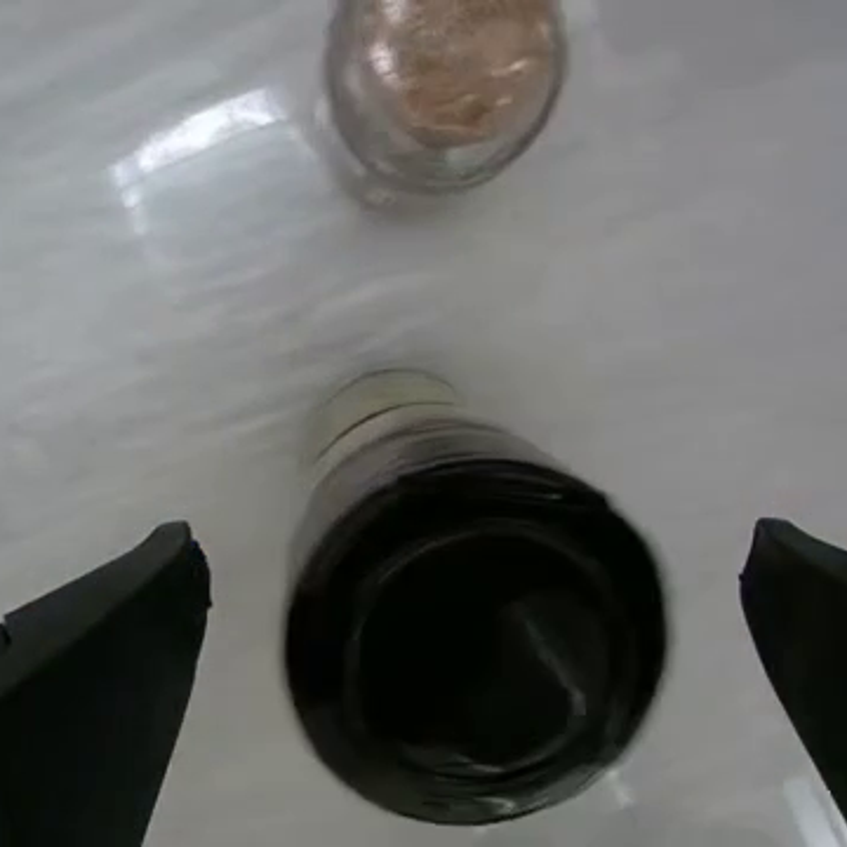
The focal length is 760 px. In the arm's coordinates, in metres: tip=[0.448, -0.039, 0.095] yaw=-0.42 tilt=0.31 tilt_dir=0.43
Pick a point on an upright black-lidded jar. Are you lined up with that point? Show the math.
Upright black-lidded jar: pixel (474, 634)
Spot straight below the gripper: (474, 563)
Gap right in the image: about -0.007 m
Gap up in the image: about -0.002 m
Image right, in the arm's axes = (cos(yaw), sin(yaw)) = (cos(-0.42), sin(-0.42)) = (0.913, -0.408)
Image up, in the arm's axes = (-sin(yaw), cos(yaw)) = (0.408, 0.913)
Move = gap right * image right + gap up * image up = -0.007 * (0.913, -0.408) + (-0.002) * (0.408, 0.913) = (-0.007, 0.001) m
New position = tip + move = (0.448, -0.039) + (-0.007, 0.001) = (0.441, -0.038) m
Length of the move = sqrt((-0.007)^2 + 0.001^2) = 0.007 m
Lined up (within 0.02 m)? 0.007 < 0.02, so yes
